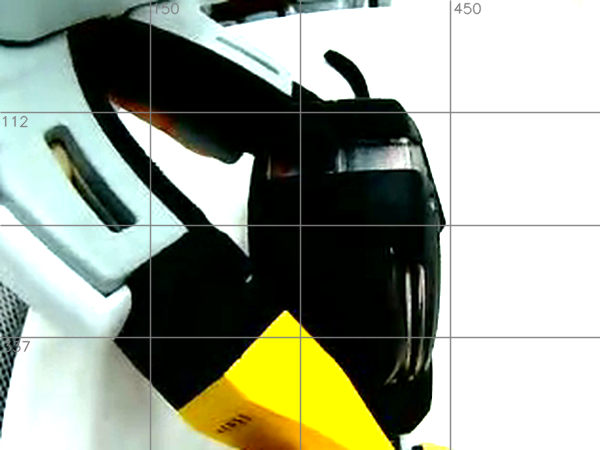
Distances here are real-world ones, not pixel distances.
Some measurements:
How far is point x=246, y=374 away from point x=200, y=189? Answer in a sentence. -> As the crow flies, point x=246, y=374 to point x=200, y=189 is 0.170 m.
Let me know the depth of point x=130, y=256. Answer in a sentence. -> The distance from the camera to point x=130, y=256 is 0.066 m.
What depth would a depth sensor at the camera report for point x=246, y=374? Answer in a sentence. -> Judging by eye, point x=246, y=374 is 0.066 m from the camera.
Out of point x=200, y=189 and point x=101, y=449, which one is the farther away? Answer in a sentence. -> Between point x=200, y=189 and point x=101, y=449, the one lying at greater depth is point x=200, y=189.
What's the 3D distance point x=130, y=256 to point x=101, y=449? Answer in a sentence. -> The direct distance between point x=130, y=256 and point x=101, y=449 works out to 0.119 m.
